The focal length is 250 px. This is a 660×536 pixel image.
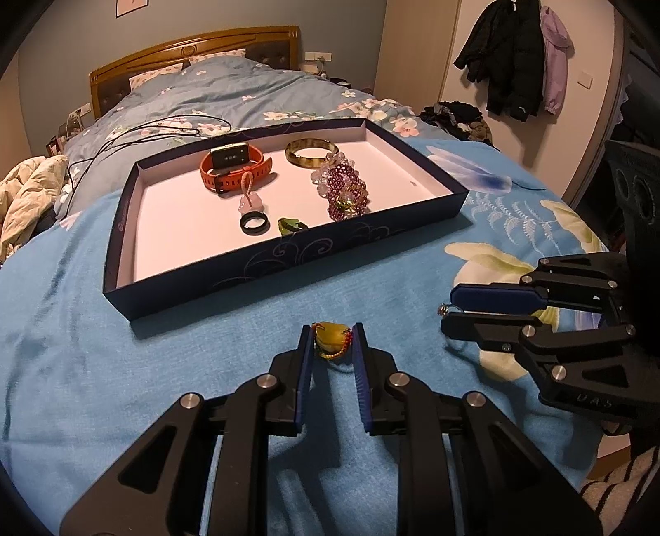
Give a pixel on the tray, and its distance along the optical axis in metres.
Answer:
(289, 264), 0.164 metres

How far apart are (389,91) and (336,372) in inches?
104.29

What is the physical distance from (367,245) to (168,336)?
0.152 m

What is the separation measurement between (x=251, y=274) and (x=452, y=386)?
139 millimetres

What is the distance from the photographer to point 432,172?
0.243 metres

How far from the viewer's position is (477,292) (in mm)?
130

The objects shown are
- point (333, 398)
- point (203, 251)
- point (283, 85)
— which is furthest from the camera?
point (283, 85)

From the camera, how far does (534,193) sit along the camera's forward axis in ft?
1.045

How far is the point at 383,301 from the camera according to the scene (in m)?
0.158

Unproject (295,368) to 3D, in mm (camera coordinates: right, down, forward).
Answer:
(-14, 38, 89)

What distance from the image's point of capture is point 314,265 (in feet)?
0.566

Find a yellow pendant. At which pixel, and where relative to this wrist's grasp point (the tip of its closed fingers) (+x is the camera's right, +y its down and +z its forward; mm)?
[332, 336], offset (1, 0, -8)

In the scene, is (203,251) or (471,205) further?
(471,205)

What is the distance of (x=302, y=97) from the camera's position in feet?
2.874

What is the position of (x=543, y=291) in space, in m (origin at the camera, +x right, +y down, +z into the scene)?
(0.122, 0.014, 0.108)

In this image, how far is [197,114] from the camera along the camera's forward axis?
0.665 meters

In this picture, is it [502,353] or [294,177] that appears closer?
[502,353]

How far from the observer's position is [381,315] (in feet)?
0.496

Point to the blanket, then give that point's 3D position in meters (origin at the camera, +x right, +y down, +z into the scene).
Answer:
(124, 351), at (-0.129, 0.052, 0.112)

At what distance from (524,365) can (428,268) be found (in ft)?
0.349
